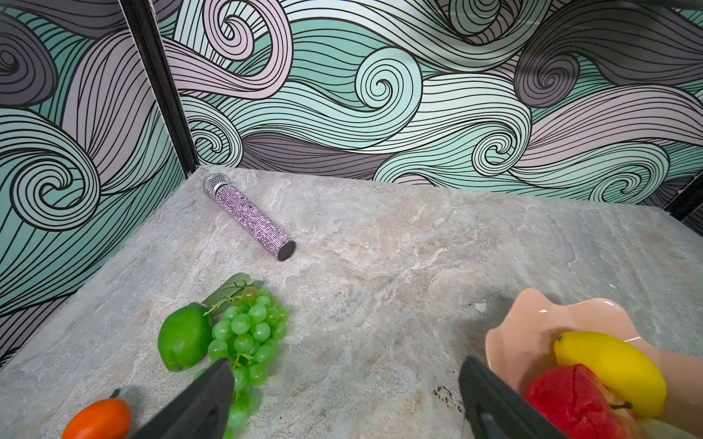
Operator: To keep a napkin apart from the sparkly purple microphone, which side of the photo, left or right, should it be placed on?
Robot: right
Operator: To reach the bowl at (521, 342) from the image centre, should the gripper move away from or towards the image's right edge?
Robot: towards
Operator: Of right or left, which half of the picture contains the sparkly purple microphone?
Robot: left
